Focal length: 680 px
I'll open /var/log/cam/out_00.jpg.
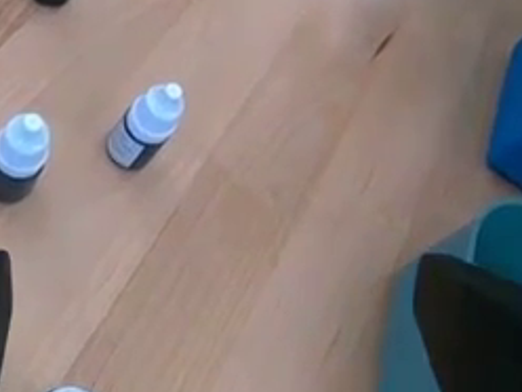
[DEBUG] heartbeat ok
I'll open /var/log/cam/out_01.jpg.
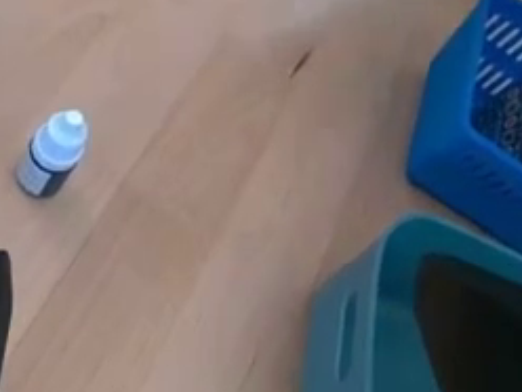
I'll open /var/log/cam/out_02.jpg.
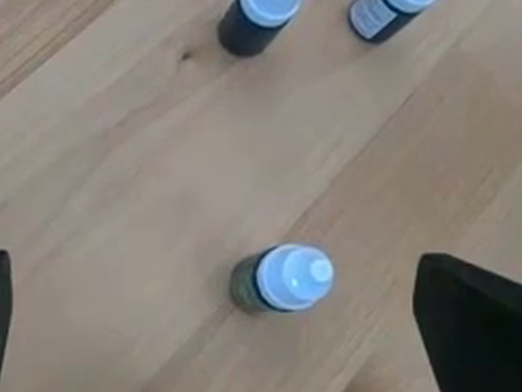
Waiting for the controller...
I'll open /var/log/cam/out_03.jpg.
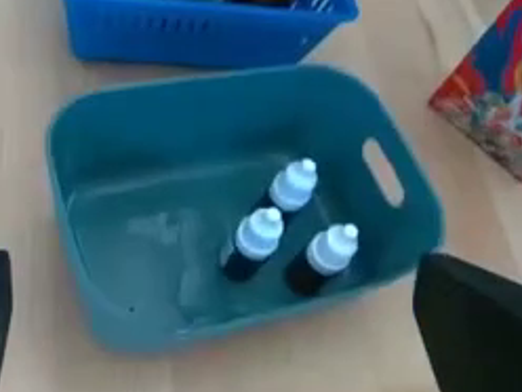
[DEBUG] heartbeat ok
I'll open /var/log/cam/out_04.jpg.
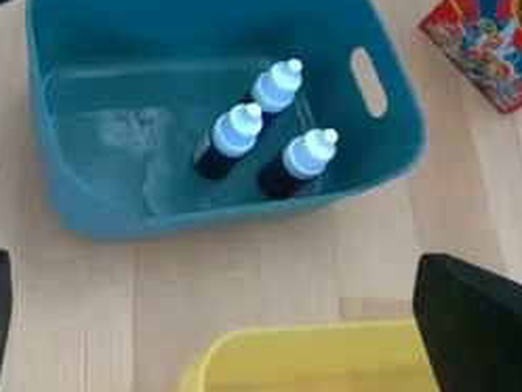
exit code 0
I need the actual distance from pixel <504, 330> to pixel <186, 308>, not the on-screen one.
20.1 cm.
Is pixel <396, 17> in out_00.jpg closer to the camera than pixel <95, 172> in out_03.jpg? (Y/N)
N.
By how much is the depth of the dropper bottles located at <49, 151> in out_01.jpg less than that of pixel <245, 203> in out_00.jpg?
5.6 cm.
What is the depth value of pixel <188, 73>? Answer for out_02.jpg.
22.9 cm.
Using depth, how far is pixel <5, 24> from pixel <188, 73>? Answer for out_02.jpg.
6.2 cm.
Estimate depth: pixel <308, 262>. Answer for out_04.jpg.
31.3 cm.
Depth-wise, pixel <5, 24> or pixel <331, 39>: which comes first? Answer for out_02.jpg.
Pixel <5, 24>.
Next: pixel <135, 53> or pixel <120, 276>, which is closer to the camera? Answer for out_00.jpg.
Pixel <120, 276>.
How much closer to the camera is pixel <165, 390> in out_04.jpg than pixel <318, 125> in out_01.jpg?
8.8 cm.
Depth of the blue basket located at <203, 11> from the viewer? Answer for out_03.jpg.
32.3 cm.
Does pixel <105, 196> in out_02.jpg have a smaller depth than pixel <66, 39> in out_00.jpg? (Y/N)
Y.
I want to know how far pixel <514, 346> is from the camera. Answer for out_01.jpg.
8.8 cm.
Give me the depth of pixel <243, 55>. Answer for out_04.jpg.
33.5 cm.
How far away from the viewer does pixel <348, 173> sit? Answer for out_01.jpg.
34.8 cm.
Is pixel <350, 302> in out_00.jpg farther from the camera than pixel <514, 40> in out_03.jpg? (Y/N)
N.
